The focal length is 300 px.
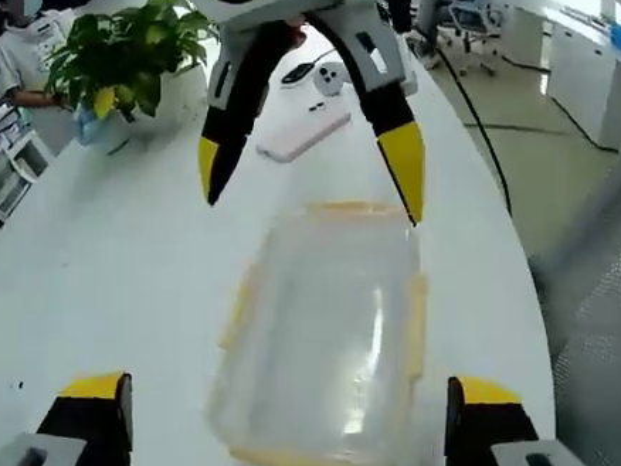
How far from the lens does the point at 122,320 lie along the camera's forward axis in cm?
27.4

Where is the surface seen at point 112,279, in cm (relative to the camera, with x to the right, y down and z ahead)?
(-25.0, 5.8, 31.8)

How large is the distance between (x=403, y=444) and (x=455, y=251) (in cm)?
17.7

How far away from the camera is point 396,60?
5.03 inches

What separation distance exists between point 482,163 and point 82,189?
744 mm

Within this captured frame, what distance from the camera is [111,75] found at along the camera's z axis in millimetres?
402

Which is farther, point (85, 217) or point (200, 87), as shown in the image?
point (200, 87)

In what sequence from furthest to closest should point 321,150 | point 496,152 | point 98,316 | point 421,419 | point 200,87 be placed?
1. point 496,152
2. point 200,87
3. point 321,150
4. point 98,316
5. point 421,419

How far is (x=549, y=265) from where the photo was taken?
216mm

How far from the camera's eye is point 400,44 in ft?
0.42

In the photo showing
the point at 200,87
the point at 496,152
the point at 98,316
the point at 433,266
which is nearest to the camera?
the point at 433,266

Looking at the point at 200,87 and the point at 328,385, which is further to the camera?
the point at 200,87

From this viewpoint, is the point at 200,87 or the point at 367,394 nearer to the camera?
the point at 367,394

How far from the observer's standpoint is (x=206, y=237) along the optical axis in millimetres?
333

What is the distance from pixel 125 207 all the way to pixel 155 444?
363 millimetres

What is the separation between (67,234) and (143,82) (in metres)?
0.31

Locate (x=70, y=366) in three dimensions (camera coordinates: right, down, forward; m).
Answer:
(-0.279, 0.156, 0.240)

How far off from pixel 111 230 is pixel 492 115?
242.9 cm

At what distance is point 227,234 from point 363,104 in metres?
0.23

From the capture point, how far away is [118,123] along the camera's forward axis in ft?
1.87

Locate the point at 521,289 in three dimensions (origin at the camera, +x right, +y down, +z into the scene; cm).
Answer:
(19.4, 5.0, 22.2)

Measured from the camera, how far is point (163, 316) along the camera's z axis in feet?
0.89

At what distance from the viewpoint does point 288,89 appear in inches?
22.61
